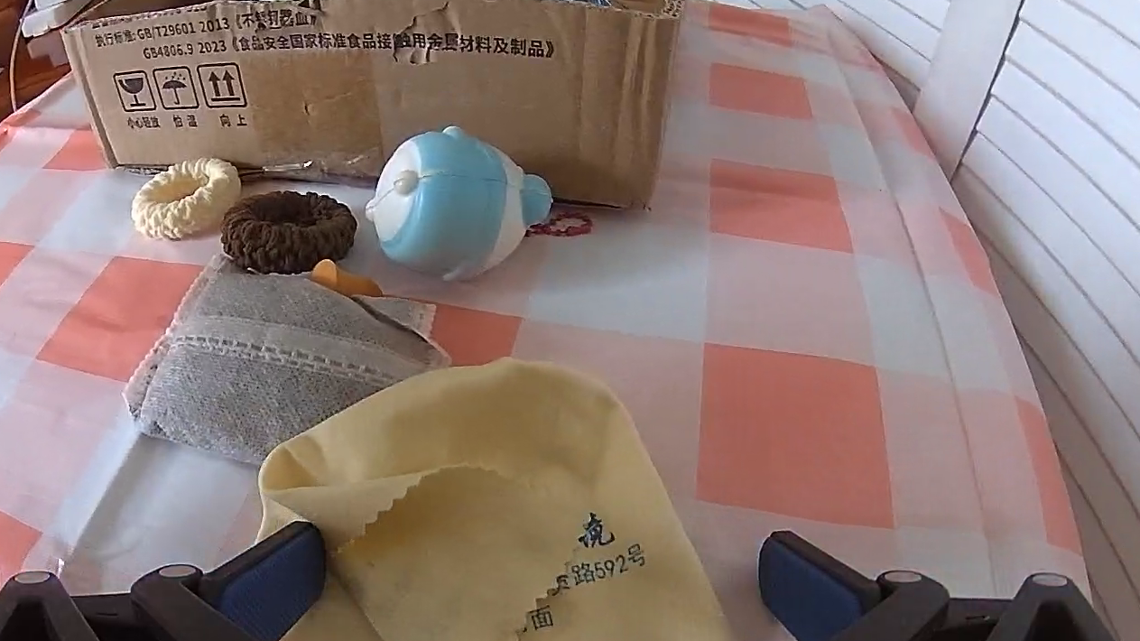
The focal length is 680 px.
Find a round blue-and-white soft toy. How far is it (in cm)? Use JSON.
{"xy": [455, 205], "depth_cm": 18.0}
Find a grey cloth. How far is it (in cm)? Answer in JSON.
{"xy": [254, 359], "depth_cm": 16.4}
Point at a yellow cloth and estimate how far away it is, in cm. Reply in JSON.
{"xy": [514, 563], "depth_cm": 13.8}
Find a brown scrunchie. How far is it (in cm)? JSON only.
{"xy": [279, 229], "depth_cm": 18.9}
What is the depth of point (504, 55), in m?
0.19
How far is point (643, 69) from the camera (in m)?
0.19
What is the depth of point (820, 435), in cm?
17.3
